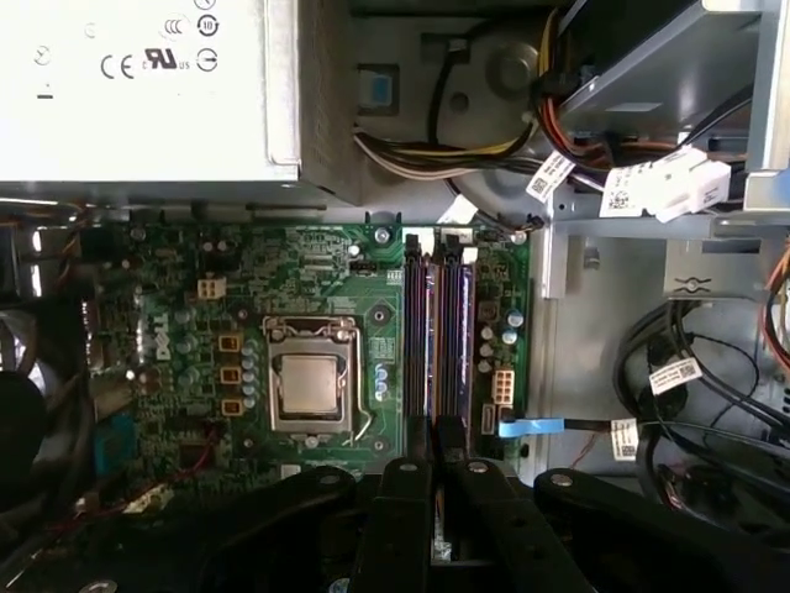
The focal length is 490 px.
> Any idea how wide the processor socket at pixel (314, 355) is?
5.0 cm
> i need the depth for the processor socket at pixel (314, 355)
26.6 cm
